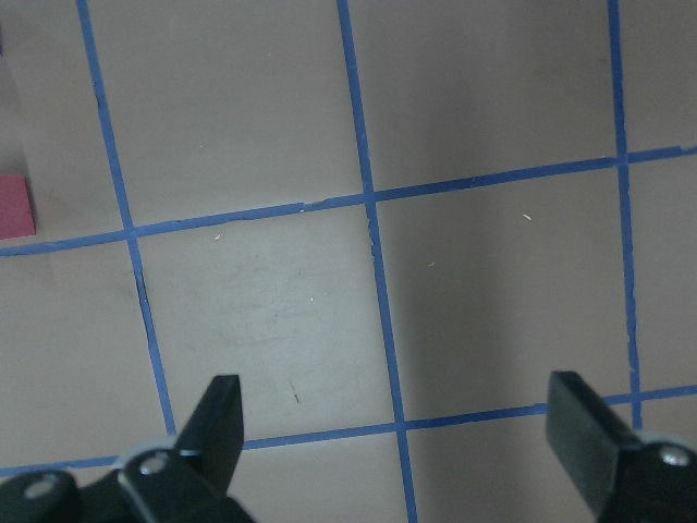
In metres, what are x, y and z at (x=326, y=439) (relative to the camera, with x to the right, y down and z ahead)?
(-0.033, 0.188, 0.533)

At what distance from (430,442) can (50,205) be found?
45.2 centimetres

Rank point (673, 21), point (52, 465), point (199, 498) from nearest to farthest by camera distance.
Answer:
1. point (199, 498)
2. point (673, 21)
3. point (52, 465)

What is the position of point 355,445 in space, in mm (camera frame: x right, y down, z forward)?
(-2, 194, 532)

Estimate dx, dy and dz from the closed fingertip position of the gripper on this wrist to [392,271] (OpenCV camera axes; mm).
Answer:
(23, -27, 343)

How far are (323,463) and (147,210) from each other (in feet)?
1.036

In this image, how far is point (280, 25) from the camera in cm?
46.9

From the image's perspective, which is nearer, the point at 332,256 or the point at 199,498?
the point at 199,498

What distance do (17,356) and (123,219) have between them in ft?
0.620

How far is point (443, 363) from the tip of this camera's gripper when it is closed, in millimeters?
370

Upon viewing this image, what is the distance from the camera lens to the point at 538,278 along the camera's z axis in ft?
1.636

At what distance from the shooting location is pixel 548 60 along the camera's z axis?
46.7 cm

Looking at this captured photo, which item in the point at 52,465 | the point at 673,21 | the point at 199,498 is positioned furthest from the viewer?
the point at 52,465

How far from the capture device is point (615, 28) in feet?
1.510

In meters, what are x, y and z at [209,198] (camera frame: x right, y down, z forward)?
(-0.144, -0.059, 0.496)

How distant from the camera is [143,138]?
0.489 metres

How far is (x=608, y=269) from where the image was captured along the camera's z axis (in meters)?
0.495

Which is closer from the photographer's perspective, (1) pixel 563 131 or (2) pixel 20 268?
(1) pixel 563 131

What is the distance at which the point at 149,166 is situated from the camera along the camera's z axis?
1.618 ft

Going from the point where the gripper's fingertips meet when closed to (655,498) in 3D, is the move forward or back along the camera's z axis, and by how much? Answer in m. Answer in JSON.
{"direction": "back", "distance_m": 0.074}

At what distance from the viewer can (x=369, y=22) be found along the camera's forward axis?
1.529 feet

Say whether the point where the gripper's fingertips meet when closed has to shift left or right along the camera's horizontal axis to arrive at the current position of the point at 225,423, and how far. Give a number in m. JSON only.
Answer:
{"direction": "left", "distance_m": 0.044}

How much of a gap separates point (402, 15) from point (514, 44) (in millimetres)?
106

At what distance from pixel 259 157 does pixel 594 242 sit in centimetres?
33.2

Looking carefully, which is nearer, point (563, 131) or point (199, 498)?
point (199, 498)

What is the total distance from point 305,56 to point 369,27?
0.064 meters

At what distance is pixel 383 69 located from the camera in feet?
1.549
